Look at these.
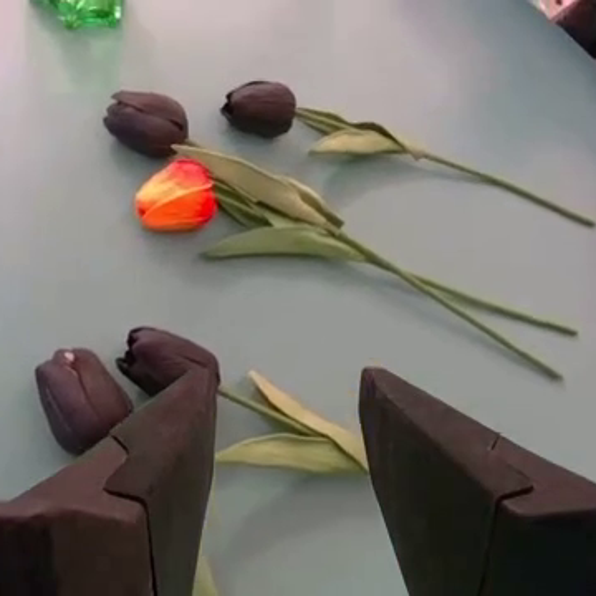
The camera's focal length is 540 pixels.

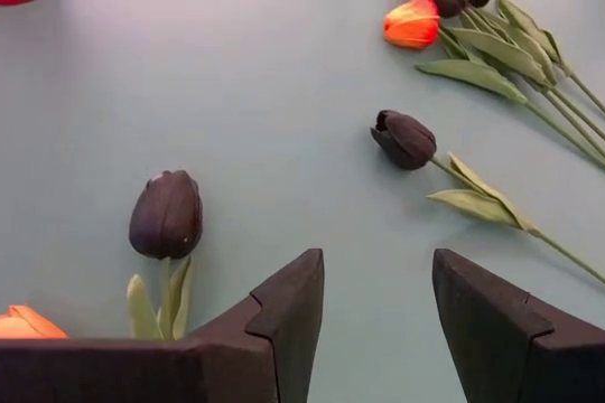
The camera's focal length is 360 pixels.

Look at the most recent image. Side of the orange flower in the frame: right.
